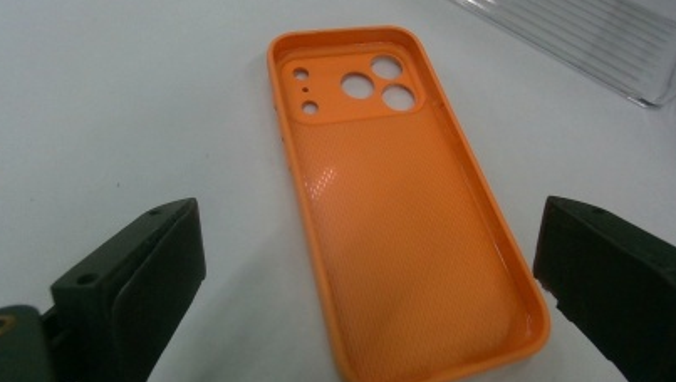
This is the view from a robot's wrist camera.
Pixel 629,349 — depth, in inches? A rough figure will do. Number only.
3
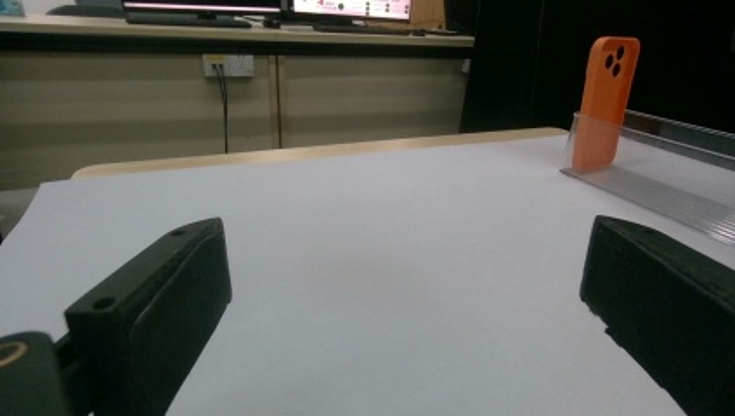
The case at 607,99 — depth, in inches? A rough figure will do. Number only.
17
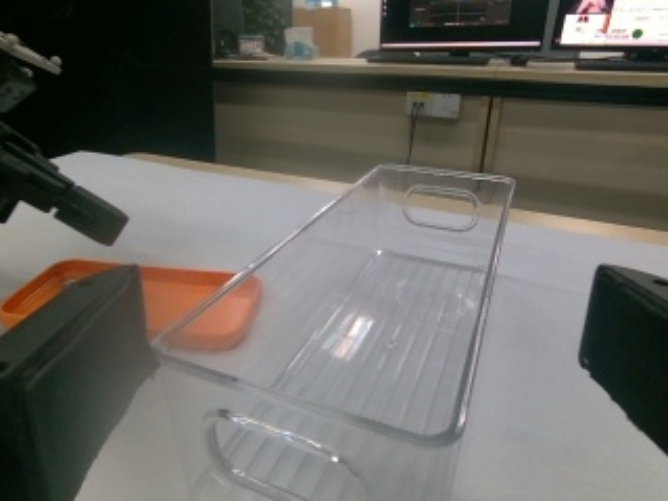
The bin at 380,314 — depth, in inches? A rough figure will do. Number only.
12
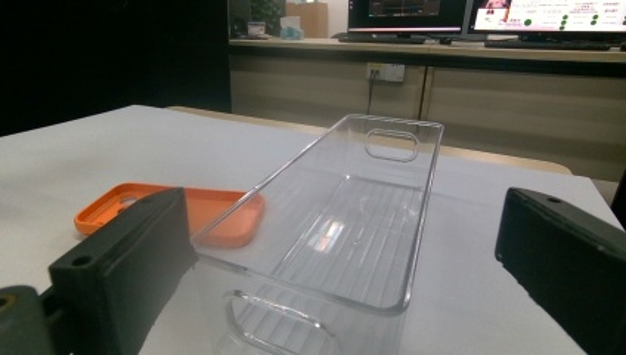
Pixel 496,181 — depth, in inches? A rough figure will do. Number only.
15
